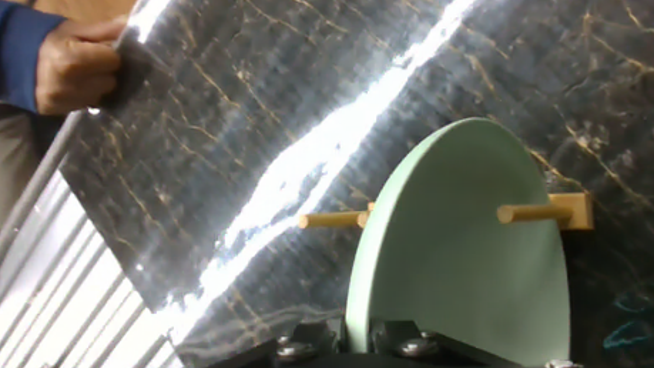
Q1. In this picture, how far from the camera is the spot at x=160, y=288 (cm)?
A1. Roughly 62.8 cm

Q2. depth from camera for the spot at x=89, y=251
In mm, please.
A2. Roughly 691 mm

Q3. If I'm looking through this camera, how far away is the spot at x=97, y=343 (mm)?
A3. Roughly 685 mm

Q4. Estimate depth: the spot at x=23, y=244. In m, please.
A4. Roughly 0.763 m

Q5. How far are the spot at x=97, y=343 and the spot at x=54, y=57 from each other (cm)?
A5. Roughly 29.0 cm

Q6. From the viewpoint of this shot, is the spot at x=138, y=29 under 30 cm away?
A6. No

